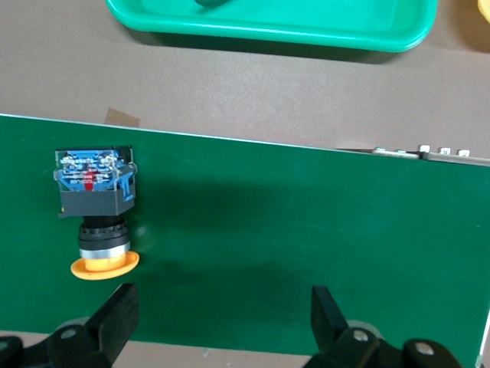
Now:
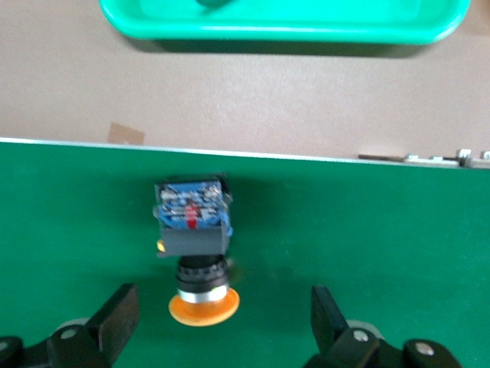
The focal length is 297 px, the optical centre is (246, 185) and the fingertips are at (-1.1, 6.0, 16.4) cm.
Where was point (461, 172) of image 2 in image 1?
[421, 163]
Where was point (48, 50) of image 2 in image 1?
[50, 36]
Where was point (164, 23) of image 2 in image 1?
[163, 17]
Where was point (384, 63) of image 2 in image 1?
[361, 67]
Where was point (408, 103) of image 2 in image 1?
[381, 105]
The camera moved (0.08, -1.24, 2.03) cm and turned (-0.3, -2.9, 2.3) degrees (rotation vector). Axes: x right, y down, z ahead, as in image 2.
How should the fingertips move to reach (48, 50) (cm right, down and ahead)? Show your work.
Same point in image 1: (50, 36)
Lens distortion: small
With the camera's turn undone = (50, 36) rotated by (0.3, 2.9, -2.3) degrees = (65, 46)
Shift in x = 65 - 48 = 17 px
Pixels from centre = 65 - 246 = -181 px
Depth = (focal length × move right - pixels from centre × move ahead) / shift = (297 × 0.08 - (-181) × 2.03) / 17 = (23.76 - (-367.43)) / 17 = 391.19 / 17 = 23.0 cm
Right of the camera ≈ -15.5 cm
Down from the camera ≈ -10.5 cm
From the fingertips = (right, down, depth) - fingertips = (-15.5, -10.5, 23.0) - (-1.1, 6.0, 16.4) = (-14.4, -16.5, 6.6) cm
Would closing now pinch that exact spot? no
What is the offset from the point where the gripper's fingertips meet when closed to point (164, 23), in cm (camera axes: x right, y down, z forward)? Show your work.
Same point in image 1: (163, 17)
Lens distortion: small
With the camera's turn undone = (163, 17) rotated by (0.3, 2.9, -2.3) degrees = (172, 20)
Shift in x = 172 - 164 = 8 px, too small to triangulate
Depth by eye ≈ 20.7 cm
Right of the camera = (x - centre x) × depth / focal length = (164 - 246) × 20.7 / 297 = -5.7 cm
Down from the camera = (y - centre y) × depth / focal length = (23 - 185) × 20.7 / 297 = -11.3 cm
From the fingertips = (right, down, depth) - fingertips = (-5.7, -11.3, 20.7) - (-1.1, 6.0, 16.4) = (-4.6, -17.3, 4.3) cm
Would closing now pinch that exact spot? no
